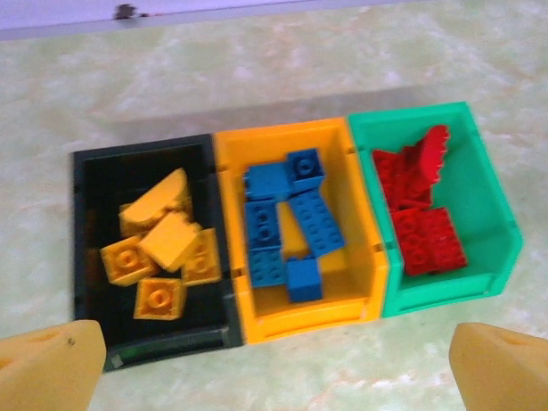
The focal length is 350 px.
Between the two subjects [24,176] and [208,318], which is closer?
[208,318]

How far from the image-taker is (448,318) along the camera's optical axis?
1.133 ft

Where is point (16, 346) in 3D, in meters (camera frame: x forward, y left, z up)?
(0.074, 0.055, -0.030)

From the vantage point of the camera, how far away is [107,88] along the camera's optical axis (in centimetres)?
40.3

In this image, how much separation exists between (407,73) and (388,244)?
259 millimetres

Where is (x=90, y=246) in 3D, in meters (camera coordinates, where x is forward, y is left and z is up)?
(0.279, 0.147, -0.033)

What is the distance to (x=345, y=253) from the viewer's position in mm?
352

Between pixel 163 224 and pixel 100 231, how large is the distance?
0.058 m

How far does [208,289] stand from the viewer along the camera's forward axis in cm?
33.5

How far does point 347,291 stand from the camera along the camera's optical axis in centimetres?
34.3

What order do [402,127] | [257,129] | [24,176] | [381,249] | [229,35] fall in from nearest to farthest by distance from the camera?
[381,249]
[257,129]
[402,127]
[24,176]
[229,35]

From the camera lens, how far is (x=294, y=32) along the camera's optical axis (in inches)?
17.50

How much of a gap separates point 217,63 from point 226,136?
6.46 inches

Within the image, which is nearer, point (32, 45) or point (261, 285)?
point (261, 285)

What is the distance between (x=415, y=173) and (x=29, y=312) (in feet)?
1.293

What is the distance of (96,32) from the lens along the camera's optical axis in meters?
0.426

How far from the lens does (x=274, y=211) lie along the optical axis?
343 mm

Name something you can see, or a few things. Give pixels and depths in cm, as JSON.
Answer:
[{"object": "black bin", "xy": [84, 236], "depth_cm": 27.2}]
